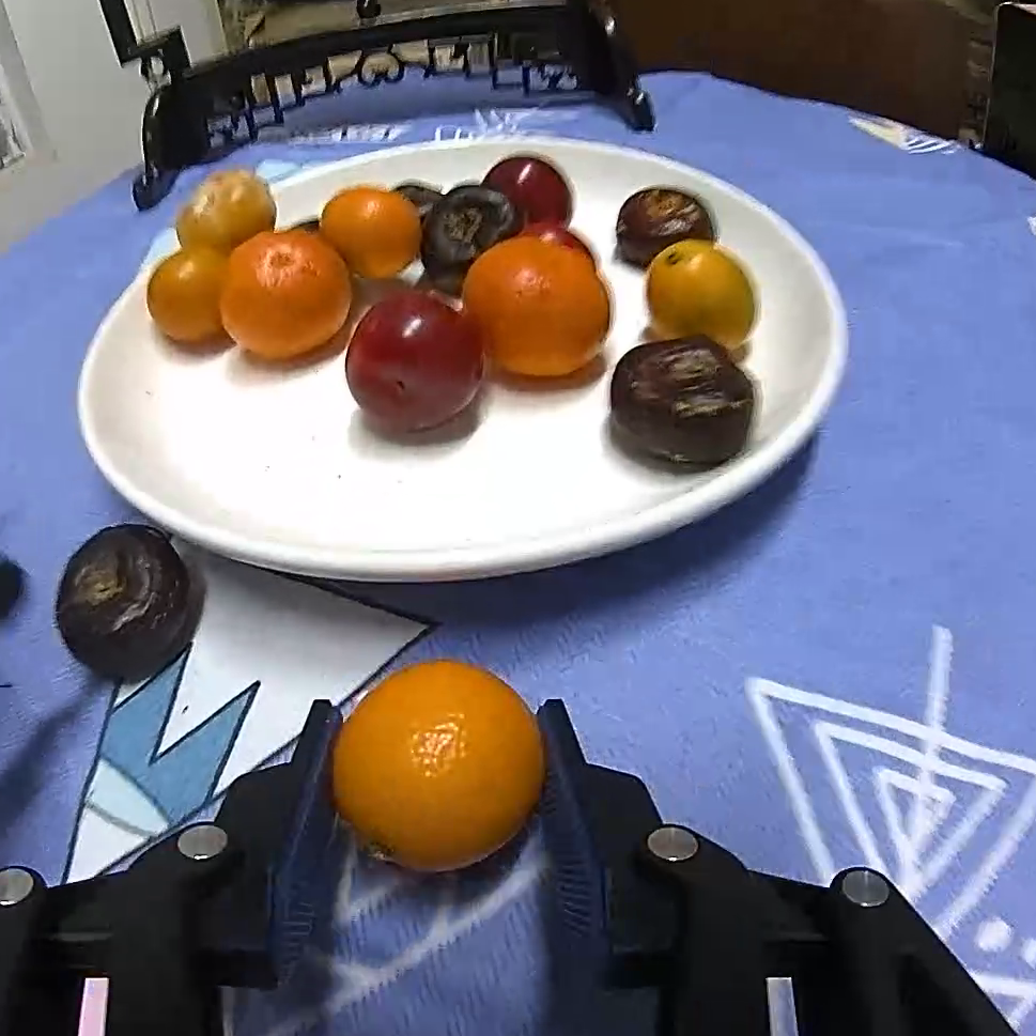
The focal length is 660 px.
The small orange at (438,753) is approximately 0.04 m in width.
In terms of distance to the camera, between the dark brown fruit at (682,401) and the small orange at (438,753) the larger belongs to the dark brown fruit.
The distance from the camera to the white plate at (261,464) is 0.19 m.
